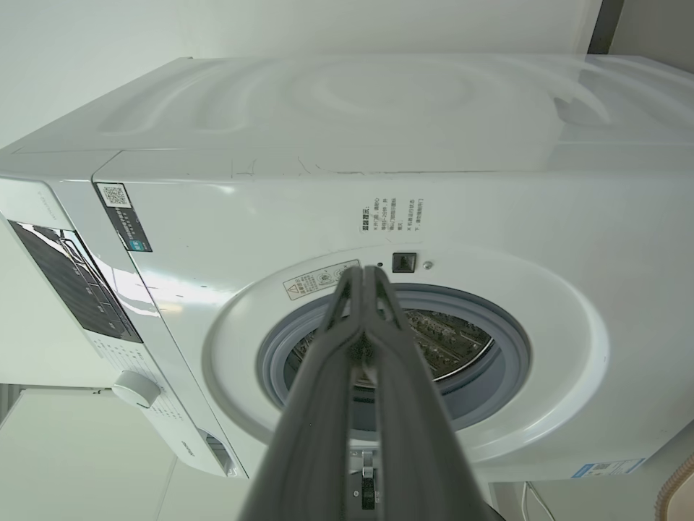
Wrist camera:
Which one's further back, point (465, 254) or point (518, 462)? Point (518, 462)
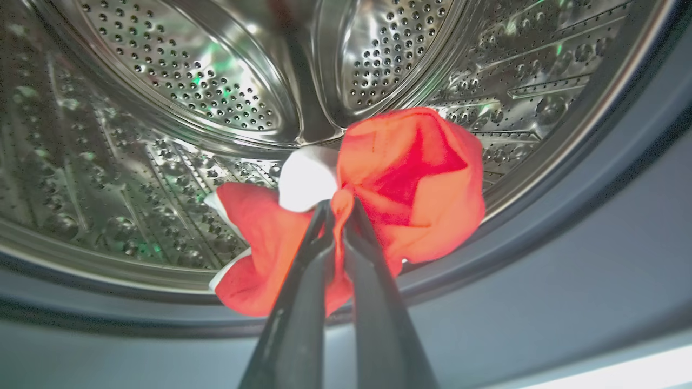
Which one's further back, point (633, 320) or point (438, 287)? Point (438, 287)
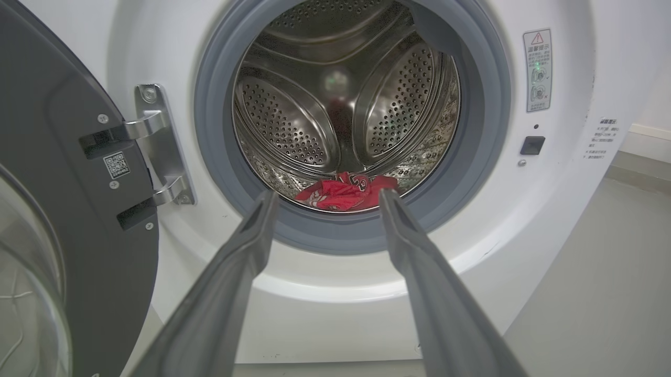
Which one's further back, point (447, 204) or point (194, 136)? Point (447, 204)
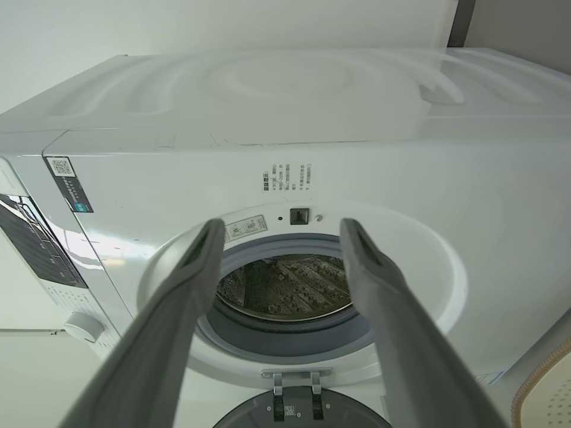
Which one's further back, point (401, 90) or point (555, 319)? Point (555, 319)
